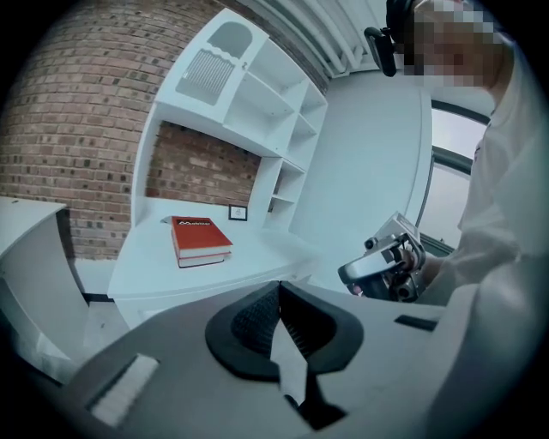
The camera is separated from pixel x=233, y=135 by 58 cm.
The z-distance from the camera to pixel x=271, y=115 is 81 cm.
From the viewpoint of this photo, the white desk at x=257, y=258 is 54 cm away.
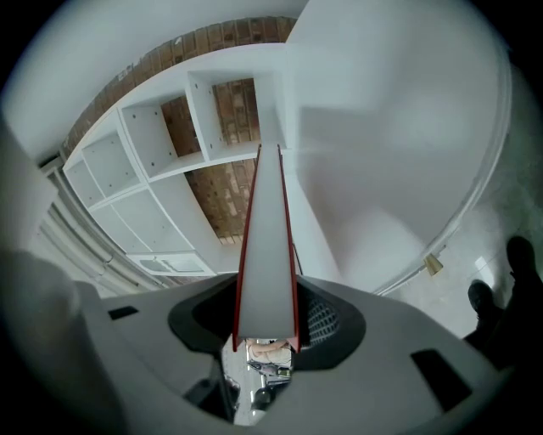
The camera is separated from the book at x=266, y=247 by 10 cm.
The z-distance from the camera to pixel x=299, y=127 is 26 cm.
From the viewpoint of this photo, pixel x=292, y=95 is 24 cm away.
